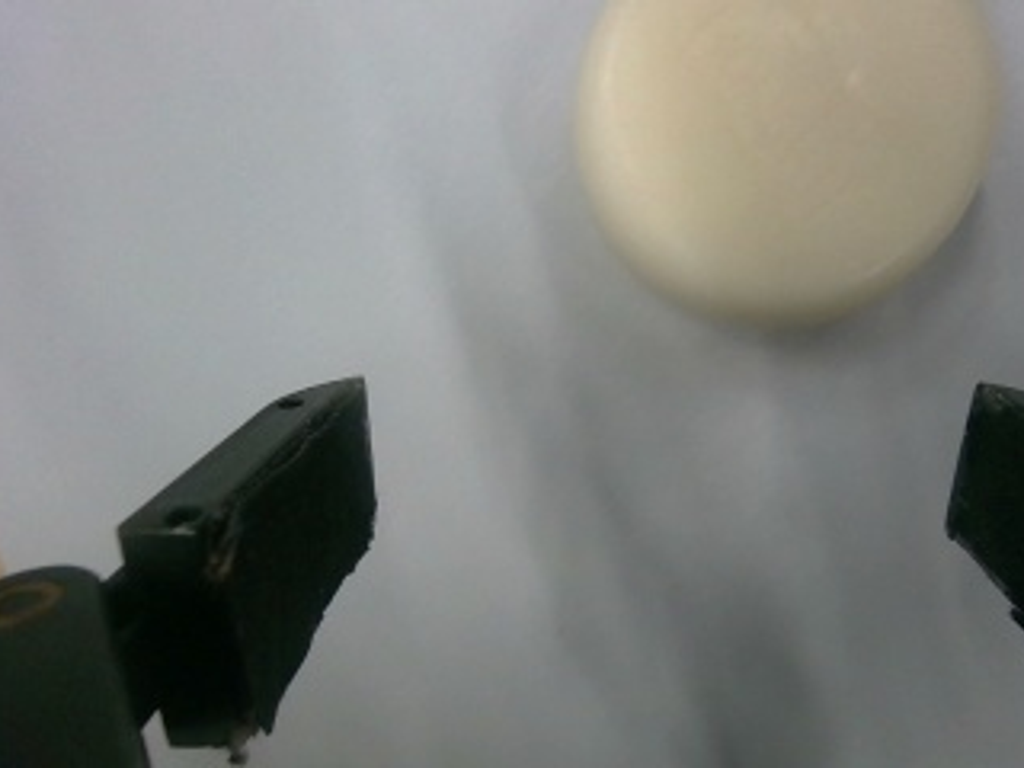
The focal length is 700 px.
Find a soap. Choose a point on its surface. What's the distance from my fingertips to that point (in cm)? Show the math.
Where the fingertips would meet: pixel (645, 424), depth ≈ 11.2 cm
Soap: pixel (782, 152), depth ≈ 10.0 cm
Forward = object depth - fingertip depth = 10.0 - 11.2 = -1.2 cm
Right of the fingertips ≈ 1.9 cm
Down from the fingertips ≈ -4.0 cm
Total distance = √(forward² + right² + down²) = √((-1.2)² + 1.9² + (-4.0)²) = 4.6 cm
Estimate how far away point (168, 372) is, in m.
0.14
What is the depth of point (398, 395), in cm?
14.5
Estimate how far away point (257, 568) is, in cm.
6.1
